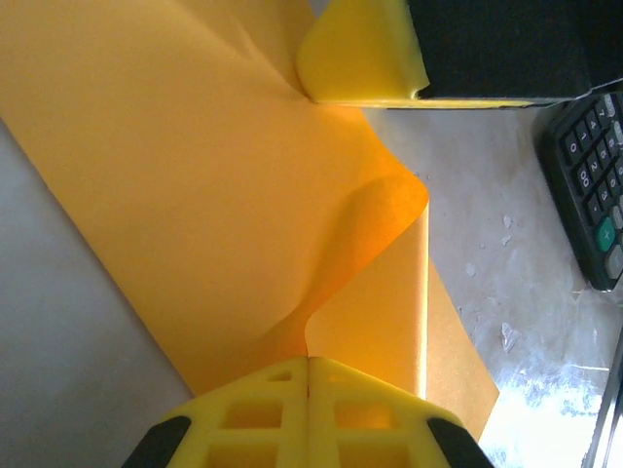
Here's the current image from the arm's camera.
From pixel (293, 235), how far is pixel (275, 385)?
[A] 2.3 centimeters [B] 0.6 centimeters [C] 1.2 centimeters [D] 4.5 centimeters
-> [D]
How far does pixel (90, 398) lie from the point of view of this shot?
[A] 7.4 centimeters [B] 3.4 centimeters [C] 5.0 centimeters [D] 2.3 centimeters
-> [A]
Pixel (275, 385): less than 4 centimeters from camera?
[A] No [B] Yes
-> [A]
